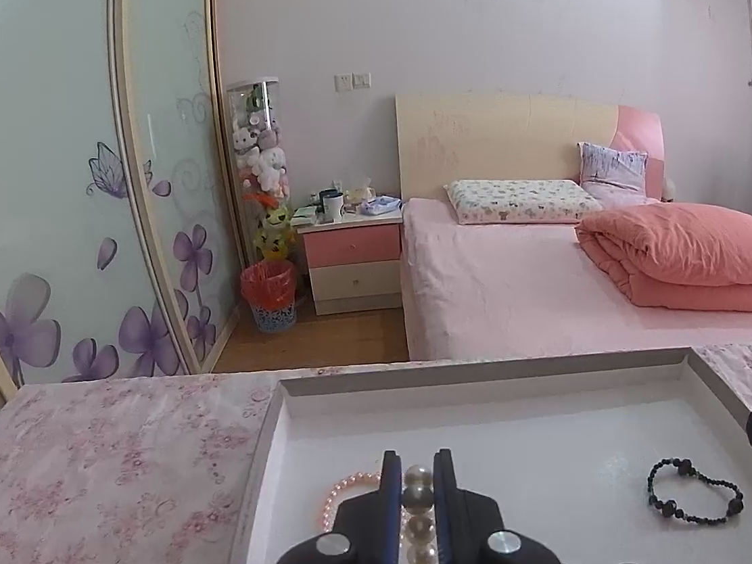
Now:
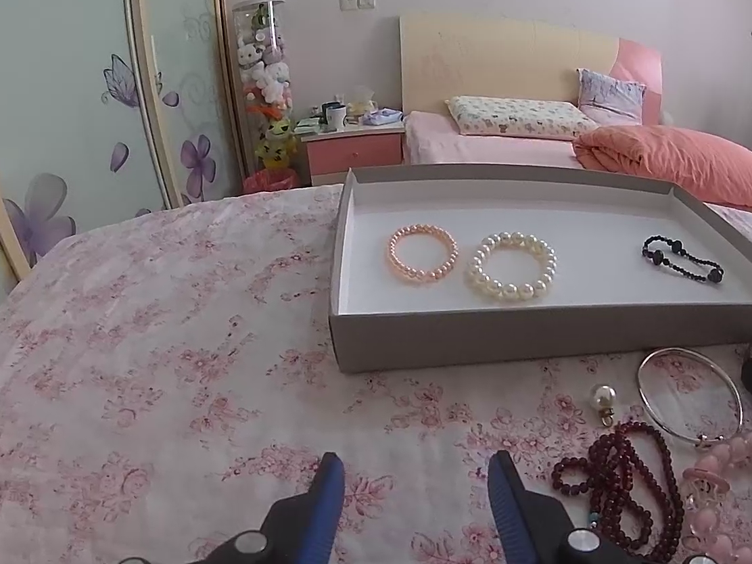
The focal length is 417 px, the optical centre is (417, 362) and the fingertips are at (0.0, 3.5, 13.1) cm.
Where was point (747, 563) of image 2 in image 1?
out of view
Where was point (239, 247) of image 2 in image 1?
[164, 473]
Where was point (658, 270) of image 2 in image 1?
[667, 525]
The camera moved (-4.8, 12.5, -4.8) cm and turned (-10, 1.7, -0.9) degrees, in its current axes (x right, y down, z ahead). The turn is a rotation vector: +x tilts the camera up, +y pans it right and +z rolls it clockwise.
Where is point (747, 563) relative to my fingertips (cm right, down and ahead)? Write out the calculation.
Match in image 1: out of view, so can't triangulate
Depth ≈ 11.2 cm
Right of the camera ≈ 13.3 cm
Down from the camera ≈ 8.1 cm
Offset = (right, down, depth) - fingertips = (13.3, 8.1, 11.2) - (0.0, 3.5, 13.1) = (13.3, 4.6, -1.9) cm
Between the fingers? no
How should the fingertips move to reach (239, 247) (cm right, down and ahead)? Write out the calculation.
Match in image 1: (164, 473)
Lens distortion: too large to triangulate
Depth ≈ 30.3 cm
Right of the camera ≈ -14.2 cm
Down from the camera ≈ -9.2 cm
Offset = (right, down, depth) - fingertips = (-14.2, -9.2, 30.3) - (0.0, 3.5, 13.1) = (-14.2, -12.7, 17.2) cm
Between the fingers? no
